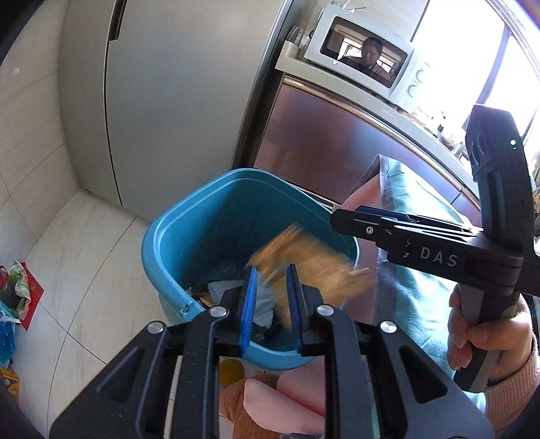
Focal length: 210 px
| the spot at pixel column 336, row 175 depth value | 0.612 m. |
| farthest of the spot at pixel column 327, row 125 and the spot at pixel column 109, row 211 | The spot at pixel column 109, row 211. |
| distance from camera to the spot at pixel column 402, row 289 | 0.147 m. |
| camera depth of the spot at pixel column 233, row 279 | 0.348 m. |
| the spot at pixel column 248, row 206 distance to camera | 0.283 m. |
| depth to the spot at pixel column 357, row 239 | 0.257 m. |
